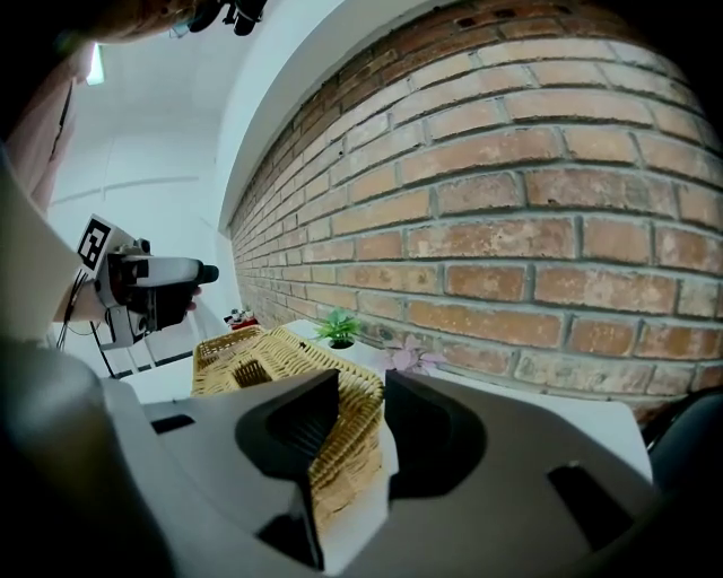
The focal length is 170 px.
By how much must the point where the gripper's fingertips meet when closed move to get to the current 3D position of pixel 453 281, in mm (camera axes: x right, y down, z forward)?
(138, -61, 122)

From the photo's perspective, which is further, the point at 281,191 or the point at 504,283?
the point at 281,191

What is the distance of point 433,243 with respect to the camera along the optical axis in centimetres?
23.8

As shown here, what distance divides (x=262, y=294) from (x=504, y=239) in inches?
42.56

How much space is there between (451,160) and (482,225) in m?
0.101

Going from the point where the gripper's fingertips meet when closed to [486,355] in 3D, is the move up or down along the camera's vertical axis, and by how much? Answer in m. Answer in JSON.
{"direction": "down", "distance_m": 0.047}

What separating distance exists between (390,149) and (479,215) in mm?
187

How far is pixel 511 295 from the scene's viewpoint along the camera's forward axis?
178mm

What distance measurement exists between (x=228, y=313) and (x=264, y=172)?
5.675 ft

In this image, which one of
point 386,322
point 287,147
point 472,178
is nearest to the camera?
point 472,178

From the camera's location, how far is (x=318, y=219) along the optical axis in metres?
0.419

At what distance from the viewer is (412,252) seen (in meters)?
0.263

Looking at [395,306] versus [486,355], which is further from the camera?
[395,306]

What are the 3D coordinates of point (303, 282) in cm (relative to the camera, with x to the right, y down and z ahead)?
(-19.0, -1.5, 53.3)

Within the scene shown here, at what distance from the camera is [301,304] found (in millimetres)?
576

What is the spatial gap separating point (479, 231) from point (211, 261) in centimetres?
224.1

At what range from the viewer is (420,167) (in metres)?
0.221

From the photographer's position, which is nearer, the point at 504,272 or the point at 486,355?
the point at 504,272

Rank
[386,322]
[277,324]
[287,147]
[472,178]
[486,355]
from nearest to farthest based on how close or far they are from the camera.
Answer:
1. [472,178]
2. [486,355]
3. [386,322]
4. [287,147]
5. [277,324]

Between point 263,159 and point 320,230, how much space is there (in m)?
0.600

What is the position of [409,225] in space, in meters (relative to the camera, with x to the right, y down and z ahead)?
(0.075, -0.099, 0.257)

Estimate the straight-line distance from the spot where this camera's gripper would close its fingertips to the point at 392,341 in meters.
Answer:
0.237

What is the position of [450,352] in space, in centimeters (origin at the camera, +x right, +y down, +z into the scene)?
(14.2, 10.6, 24.9)

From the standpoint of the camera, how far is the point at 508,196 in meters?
0.155

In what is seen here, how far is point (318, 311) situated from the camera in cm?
50.2

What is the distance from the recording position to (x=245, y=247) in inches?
42.05

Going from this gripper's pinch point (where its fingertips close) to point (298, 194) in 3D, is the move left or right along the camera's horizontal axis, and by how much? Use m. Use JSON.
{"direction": "left", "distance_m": 0.185}
